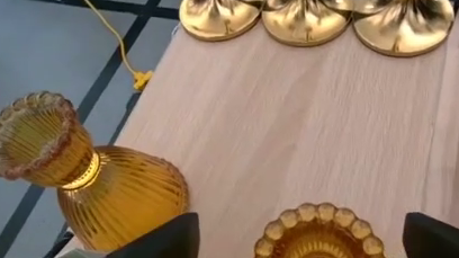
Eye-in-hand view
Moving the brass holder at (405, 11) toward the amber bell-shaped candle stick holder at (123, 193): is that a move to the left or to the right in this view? Left
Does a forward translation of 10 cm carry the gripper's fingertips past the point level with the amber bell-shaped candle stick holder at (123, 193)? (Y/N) Y
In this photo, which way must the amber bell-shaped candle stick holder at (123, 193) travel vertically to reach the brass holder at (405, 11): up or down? Up
